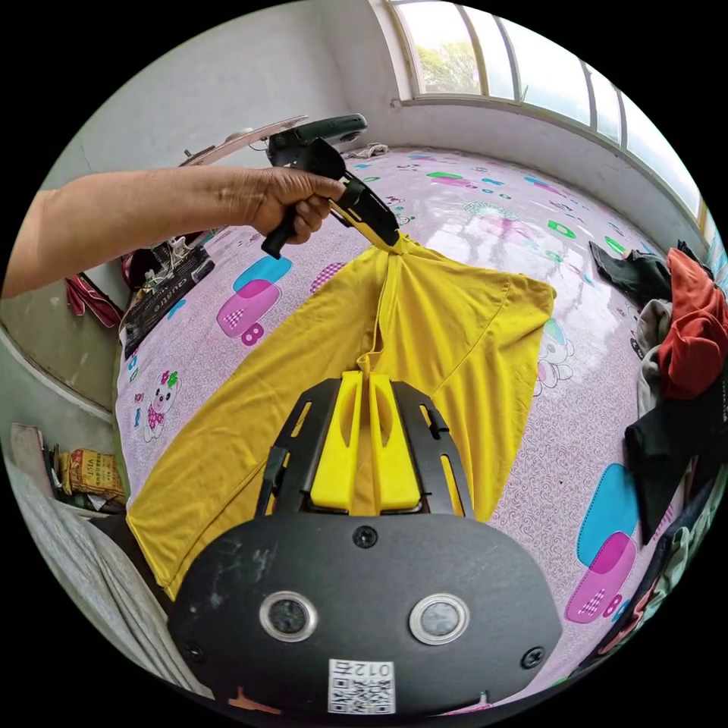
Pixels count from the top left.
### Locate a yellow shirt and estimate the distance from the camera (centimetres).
[455, 318], 35.6 cm

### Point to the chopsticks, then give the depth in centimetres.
not visible

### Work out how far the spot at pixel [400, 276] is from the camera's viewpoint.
41.3 cm

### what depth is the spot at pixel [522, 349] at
31.9 cm

